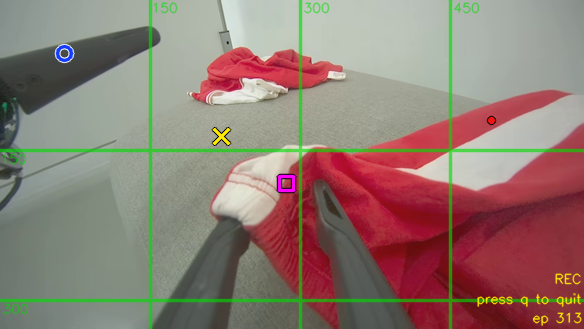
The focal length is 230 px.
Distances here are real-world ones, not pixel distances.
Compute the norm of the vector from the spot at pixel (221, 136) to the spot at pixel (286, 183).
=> Just about 23.0 cm.
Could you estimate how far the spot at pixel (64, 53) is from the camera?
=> 11.0 cm or so.
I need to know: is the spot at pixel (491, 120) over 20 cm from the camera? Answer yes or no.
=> no
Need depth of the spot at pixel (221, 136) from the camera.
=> 30.3 cm.
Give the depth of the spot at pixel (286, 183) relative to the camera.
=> Estimated at 10.2 cm.
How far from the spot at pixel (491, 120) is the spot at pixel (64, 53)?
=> They're about 25.6 cm apart.
